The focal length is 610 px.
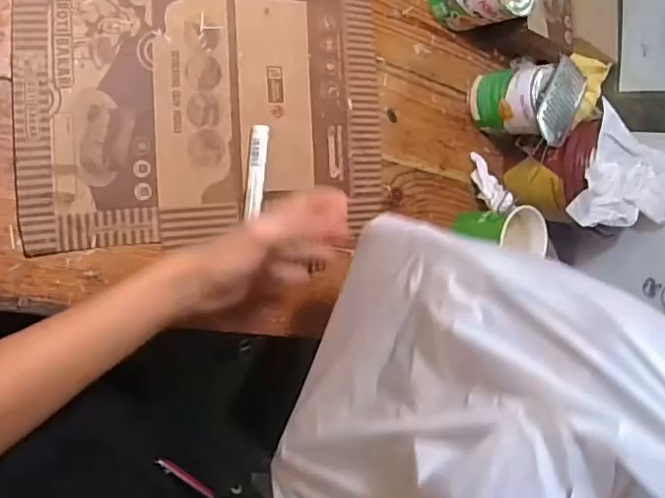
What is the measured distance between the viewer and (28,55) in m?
0.426

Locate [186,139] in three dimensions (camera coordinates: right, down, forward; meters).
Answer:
(-0.124, -0.095, 0.507)

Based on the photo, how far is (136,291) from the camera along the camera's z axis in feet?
1.165

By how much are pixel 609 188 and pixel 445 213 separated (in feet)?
0.606

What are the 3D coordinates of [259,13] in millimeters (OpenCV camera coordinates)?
(-63, -219, 531)

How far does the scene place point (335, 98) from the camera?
58.0 cm

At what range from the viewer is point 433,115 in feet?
2.114

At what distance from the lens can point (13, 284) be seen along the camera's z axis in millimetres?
439

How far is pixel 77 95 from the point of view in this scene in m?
0.453

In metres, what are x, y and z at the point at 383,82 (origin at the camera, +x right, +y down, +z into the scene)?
(0.055, -0.171, 0.610)

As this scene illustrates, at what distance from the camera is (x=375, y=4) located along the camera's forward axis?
597 mm

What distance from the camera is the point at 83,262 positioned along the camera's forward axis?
1.543 ft

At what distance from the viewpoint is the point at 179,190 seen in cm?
50.5
